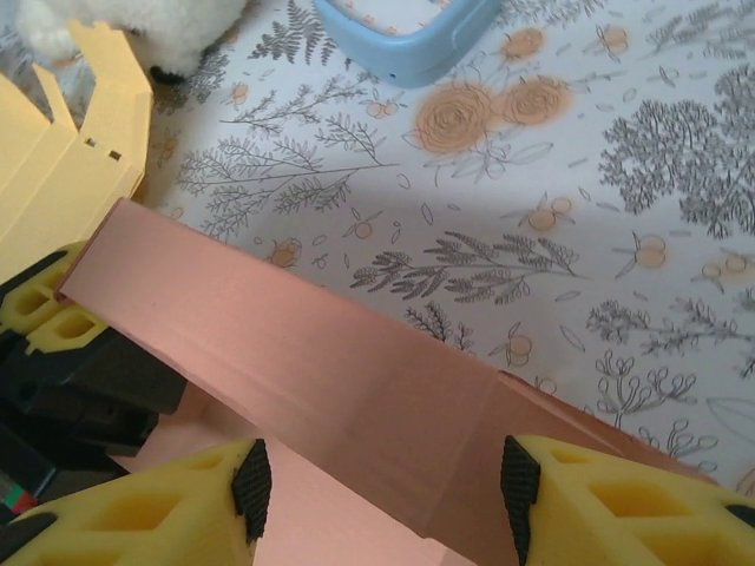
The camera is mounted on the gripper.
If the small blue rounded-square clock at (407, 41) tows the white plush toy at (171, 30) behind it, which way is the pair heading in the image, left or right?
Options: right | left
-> right
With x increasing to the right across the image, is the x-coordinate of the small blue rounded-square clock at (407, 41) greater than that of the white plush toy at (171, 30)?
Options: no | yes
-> yes
